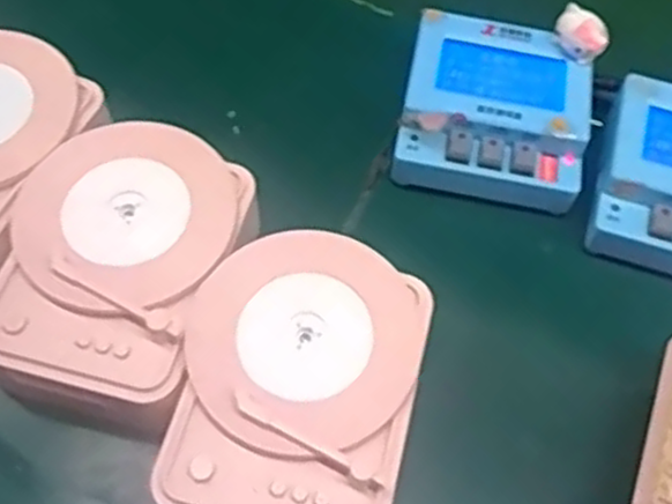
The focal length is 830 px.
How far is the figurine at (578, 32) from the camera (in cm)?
46.6
